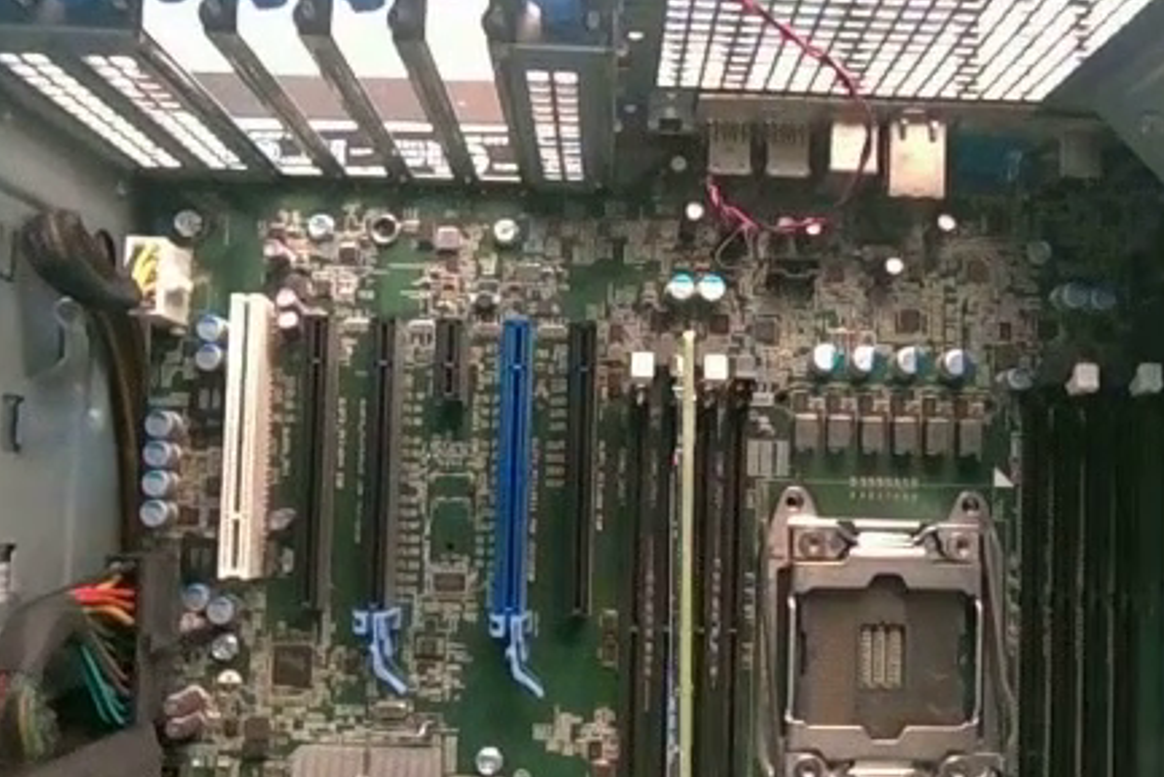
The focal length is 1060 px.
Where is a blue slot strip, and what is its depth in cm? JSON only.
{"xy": [512, 625], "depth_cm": 31.7}
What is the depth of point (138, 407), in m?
0.328
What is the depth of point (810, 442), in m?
0.332
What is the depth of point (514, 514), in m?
0.324
